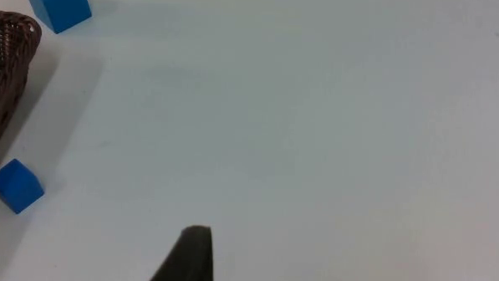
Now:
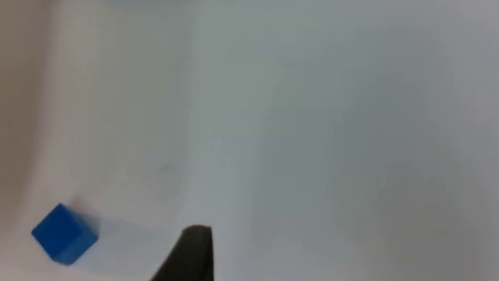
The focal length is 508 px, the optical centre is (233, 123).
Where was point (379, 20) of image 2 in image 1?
[269, 52]
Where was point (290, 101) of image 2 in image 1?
[205, 100]
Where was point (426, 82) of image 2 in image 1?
[303, 88]
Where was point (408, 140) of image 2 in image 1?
[291, 122]
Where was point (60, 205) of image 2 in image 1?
[15, 160]
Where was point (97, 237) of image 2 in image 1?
[43, 192]
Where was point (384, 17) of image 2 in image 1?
[272, 50]
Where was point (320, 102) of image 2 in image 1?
[228, 101]
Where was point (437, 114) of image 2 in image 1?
[311, 107]
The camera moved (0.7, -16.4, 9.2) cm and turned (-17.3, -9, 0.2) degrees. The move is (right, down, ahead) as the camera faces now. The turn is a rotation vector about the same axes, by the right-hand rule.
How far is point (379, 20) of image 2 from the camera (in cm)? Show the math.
In image 1: (269, 52)
Lens distortion: small
Corrected for the turn = (269, 52) rotated by (17.3, 9, -0.2) degrees = (358, -121)
Shift in y = -121 - 20 = -141 px
Pixels from centre = -121 - 123 = -244 px
Depth = (focal length * move down - pixels from centre * move ahead) / shift = (508 * (-16.4) - (-244) * 9.2) / (-141) = (-8331.2 - (-2244.8)) / (-141) = -6086.4 / (-141) = 43.2 cm
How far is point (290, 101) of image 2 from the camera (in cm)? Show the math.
In image 1: (205, 100)
Lens distortion: small
Corrected for the turn = (205, 100) rotated by (17.3, 9, -0.2) degrees = (286, -62)
Shift in y = -62 - 101 = -163 px
Pixels from centre = -62 - 123 = -185 px
Depth = (focal length * move down - pixels from centre * move ahead) / shift = (508 * (-16.4) - (-185) * 9.2) / (-163) = (-8331.2 - (-1702)) / (-163) = -6629.2 / (-163) = 40.7 cm
